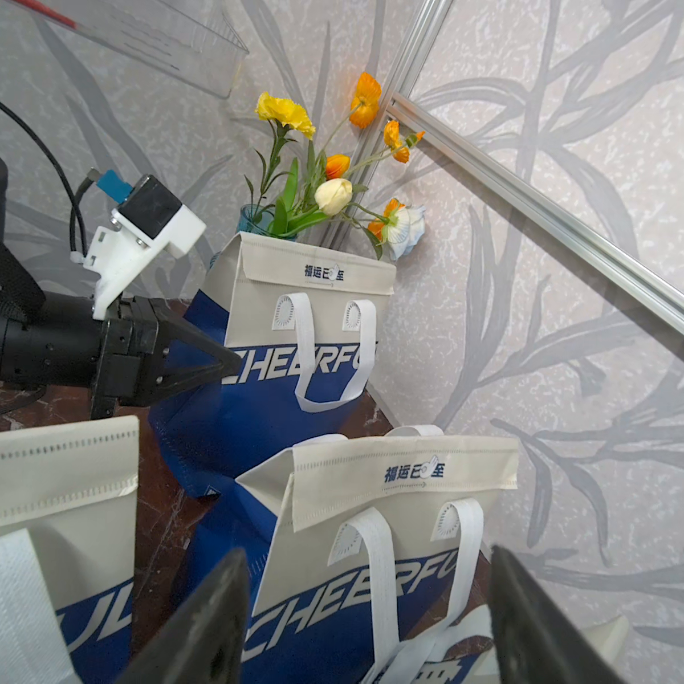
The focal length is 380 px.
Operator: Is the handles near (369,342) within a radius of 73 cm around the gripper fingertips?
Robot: yes
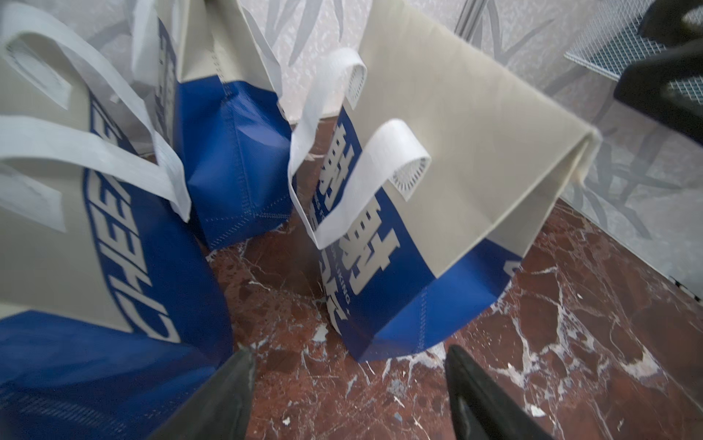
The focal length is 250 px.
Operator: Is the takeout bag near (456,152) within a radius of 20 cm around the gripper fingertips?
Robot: yes
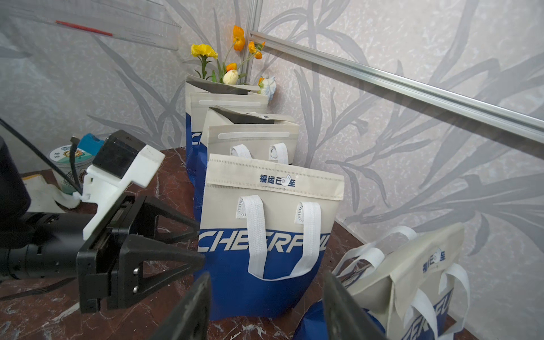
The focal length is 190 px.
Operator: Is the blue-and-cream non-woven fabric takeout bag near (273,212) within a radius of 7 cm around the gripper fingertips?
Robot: no
